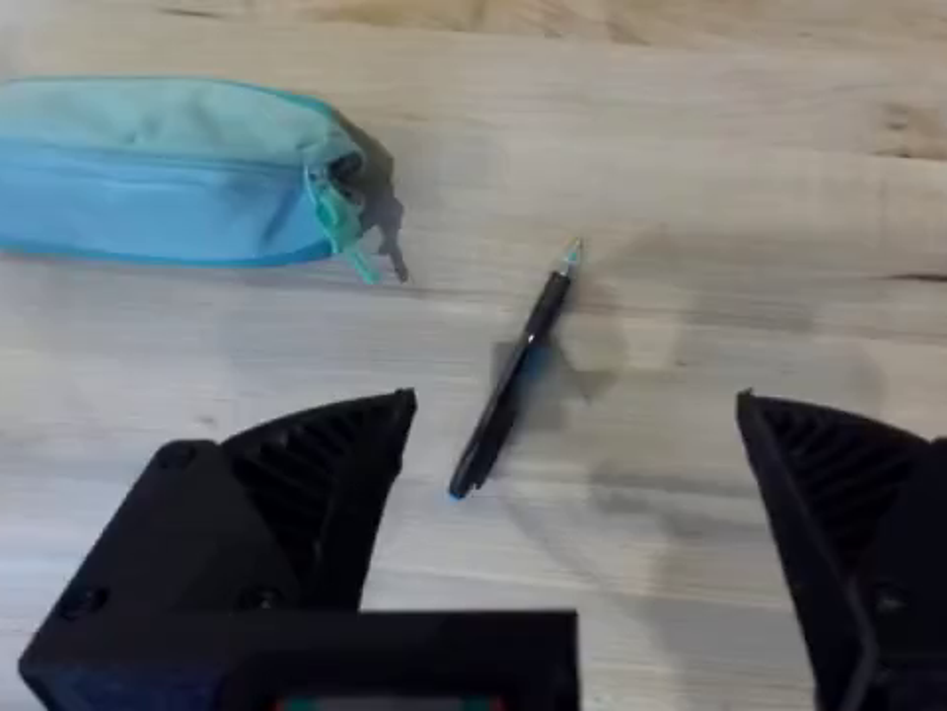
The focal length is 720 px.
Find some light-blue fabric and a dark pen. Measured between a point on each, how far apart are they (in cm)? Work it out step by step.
Light-blue fabric: at (137, 168), depth ~ 28.5 cm
Dark pen: at (502, 411), depth ~ 37.2 cm
Gap across the image ~ 17.1 cm
Depth gap = 37.2 - 28.5 = 8.7 cm
Straight-line distance = sqrt(gap across the image**2 + depth gap**2) = sqrt(17.1**2 + 8.7**2) = 19.2 cm
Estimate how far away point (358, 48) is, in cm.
36.9
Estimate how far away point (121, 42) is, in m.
0.37
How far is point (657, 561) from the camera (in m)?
0.38
